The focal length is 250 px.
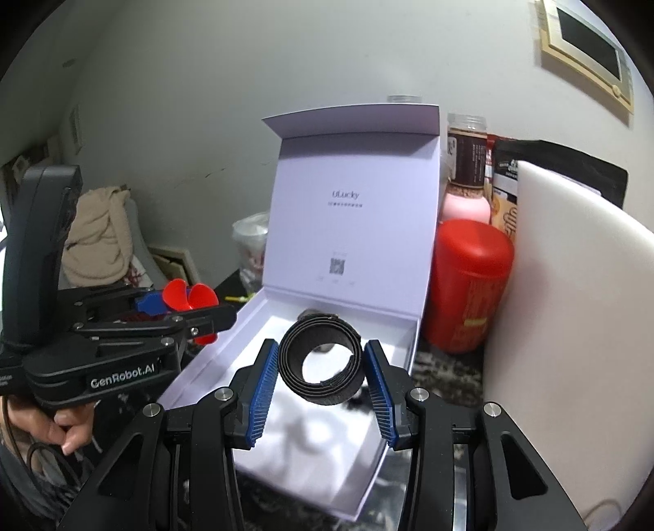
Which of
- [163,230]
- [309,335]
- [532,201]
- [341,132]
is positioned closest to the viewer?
[309,335]

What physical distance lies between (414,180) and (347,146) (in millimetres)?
100

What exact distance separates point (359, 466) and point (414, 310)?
0.601 feet

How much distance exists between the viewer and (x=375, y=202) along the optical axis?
286mm

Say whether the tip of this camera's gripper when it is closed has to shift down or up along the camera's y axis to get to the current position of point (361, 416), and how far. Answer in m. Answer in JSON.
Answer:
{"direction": "down", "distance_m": 0.111}

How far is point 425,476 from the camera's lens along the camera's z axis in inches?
1.63

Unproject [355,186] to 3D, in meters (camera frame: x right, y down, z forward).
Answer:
(0.041, -0.115, 0.295)

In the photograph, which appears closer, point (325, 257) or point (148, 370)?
point (148, 370)

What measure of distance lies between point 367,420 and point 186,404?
0.208 meters

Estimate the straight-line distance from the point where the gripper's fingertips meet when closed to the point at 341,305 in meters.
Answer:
0.187

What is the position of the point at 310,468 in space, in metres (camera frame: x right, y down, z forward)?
(-0.012, 0.185, 0.196)

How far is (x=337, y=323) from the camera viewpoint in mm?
121

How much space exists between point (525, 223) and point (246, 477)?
37.3 cm

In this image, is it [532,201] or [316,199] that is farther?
[316,199]

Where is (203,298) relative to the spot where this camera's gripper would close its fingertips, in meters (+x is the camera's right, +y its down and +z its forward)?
(-0.083, -0.023, 0.031)

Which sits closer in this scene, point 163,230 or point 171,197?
point 171,197

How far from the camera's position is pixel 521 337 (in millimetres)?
173

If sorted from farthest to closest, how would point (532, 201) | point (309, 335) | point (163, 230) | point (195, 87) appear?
point (163, 230), point (195, 87), point (532, 201), point (309, 335)

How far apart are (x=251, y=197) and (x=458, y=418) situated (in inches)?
24.86

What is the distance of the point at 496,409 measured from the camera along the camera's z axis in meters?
0.058

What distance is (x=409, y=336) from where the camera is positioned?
295 mm

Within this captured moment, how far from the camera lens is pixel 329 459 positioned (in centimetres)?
20.3

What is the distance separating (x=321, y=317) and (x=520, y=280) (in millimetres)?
209

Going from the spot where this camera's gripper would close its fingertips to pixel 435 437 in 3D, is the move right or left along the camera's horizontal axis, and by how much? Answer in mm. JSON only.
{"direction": "right", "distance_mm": 29}

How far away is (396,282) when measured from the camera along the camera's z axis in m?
0.285

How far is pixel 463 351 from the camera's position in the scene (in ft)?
0.926

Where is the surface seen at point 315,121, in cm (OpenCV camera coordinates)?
(-0.8, -20.3, 27.9)
